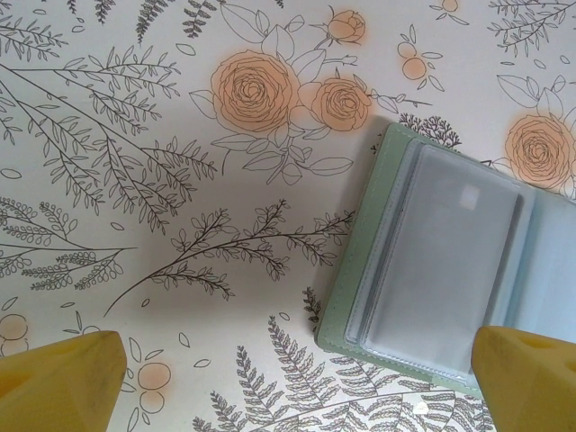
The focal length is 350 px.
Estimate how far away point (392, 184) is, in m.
0.150
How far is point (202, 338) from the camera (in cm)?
14.6
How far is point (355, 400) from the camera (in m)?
0.152
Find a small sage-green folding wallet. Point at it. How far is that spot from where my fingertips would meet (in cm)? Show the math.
Where the fingertips would meet: at (297, 344), depth: about 9.4 cm
Small sage-green folding wallet: at (461, 247), depth: about 15.5 cm
Forward = object depth - fingertip depth = 15.5 - 9.4 = 6.1 cm
Right of the fingertips: about 7.4 cm
Down from the fingertips: about -2.0 cm
Distance = sqrt(forward^2 + right^2 + down^2) = sqrt(6.1^2 + 7.4^2 + (-2.0)^2) = 9.8 cm
